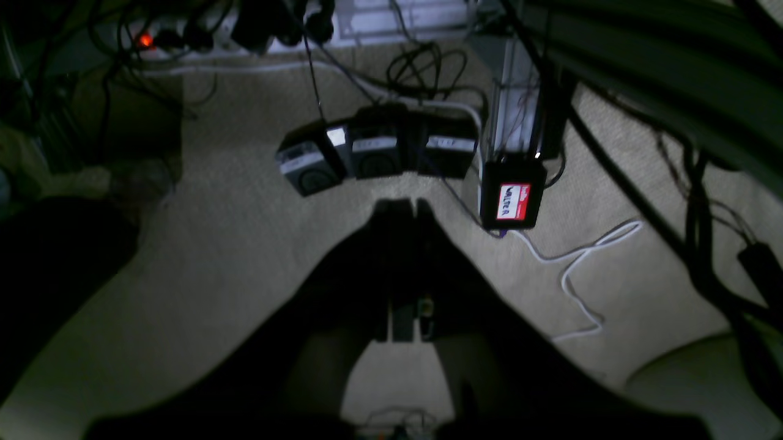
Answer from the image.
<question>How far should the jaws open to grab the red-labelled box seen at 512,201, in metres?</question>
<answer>Around 0.102 metres, I'd say.</answer>
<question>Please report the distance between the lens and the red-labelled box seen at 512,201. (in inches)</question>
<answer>It's 23.2 inches away.</answer>
